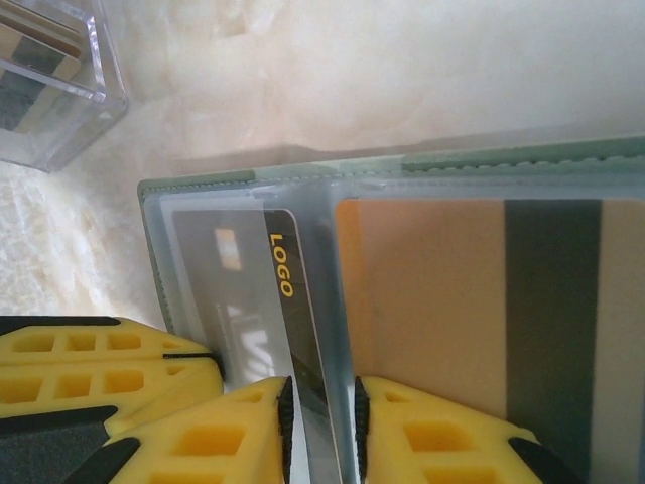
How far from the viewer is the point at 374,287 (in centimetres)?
8.1

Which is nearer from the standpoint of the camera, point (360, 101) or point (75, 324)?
point (360, 101)

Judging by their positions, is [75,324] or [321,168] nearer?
[321,168]

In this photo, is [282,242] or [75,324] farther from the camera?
[75,324]

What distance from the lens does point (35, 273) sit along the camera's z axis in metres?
0.288

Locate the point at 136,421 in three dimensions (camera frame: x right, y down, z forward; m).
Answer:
(-0.046, 0.043, 0.097)

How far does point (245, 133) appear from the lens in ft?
0.357

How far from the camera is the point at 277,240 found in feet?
0.299

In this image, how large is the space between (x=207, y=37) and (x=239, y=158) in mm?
35

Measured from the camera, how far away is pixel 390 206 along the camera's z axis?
0.242 ft

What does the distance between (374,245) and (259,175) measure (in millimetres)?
45

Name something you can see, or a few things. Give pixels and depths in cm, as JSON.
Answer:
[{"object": "tan card", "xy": [433, 303], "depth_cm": 7.4}]

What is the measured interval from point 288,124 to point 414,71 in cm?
3.5

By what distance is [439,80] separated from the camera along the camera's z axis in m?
0.072

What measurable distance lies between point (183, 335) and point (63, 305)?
169 mm

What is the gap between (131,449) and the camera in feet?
0.198

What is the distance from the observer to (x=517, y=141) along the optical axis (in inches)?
2.60

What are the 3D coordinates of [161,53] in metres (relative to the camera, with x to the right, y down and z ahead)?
(-0.051, -0.061, 0.126)
